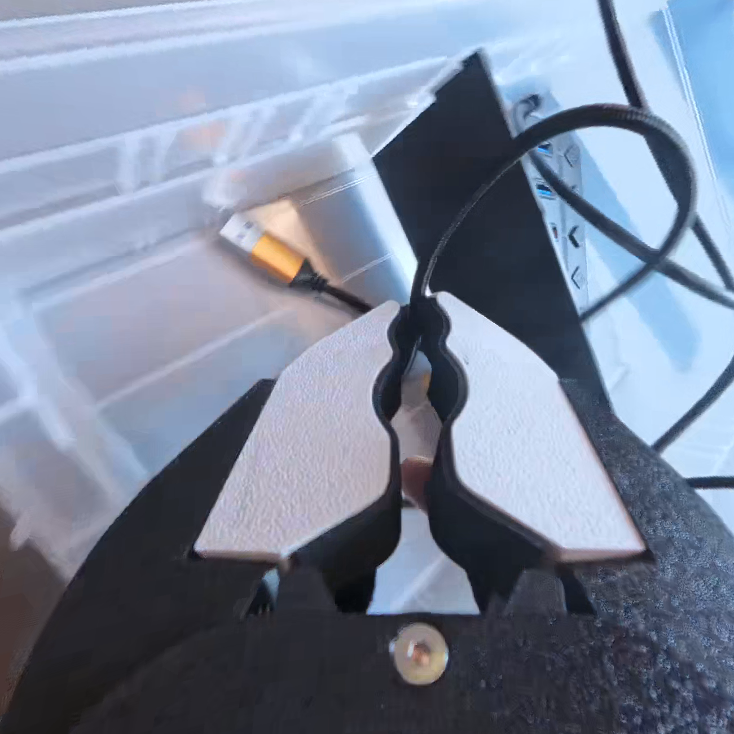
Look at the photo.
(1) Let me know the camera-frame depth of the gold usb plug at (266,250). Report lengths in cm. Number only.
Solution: 16.9
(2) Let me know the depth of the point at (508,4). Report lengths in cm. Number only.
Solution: 10.8
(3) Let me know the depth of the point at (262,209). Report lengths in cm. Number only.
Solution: 17.9
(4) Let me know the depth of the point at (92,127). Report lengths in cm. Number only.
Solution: 8.2
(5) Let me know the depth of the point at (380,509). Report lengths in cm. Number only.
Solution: 7.2
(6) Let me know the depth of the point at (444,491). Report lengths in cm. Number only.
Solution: 7.4
